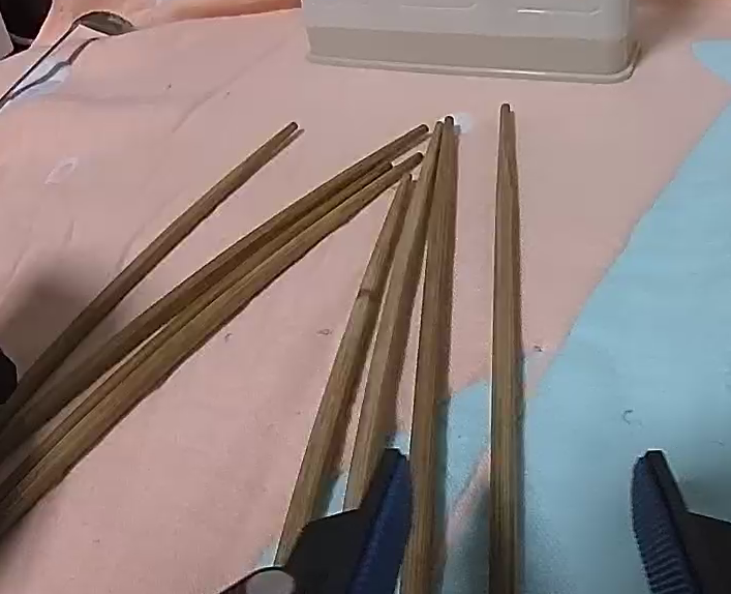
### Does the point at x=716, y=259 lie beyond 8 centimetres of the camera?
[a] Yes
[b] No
a

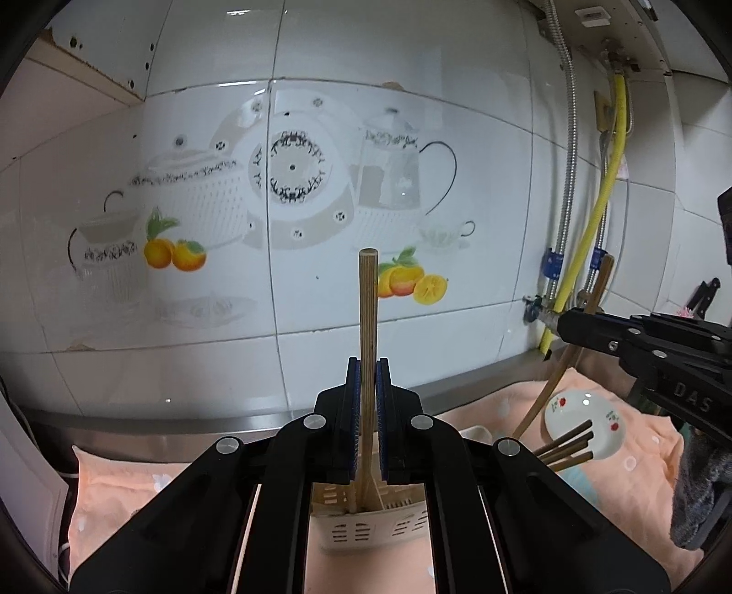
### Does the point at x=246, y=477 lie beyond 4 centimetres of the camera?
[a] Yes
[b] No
a

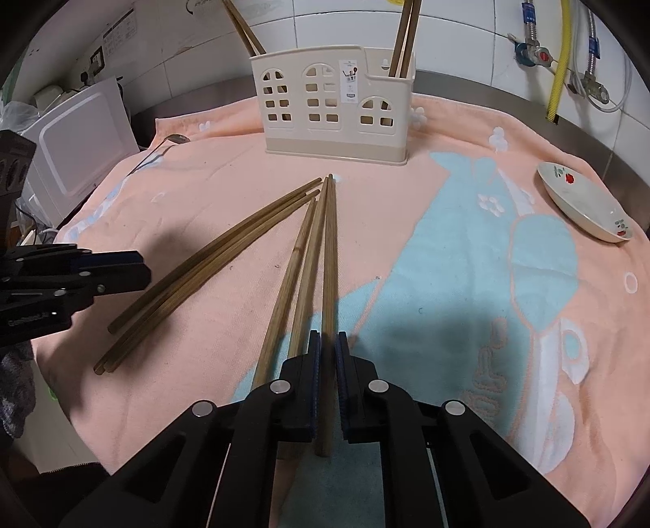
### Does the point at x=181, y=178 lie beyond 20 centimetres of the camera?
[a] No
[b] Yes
b

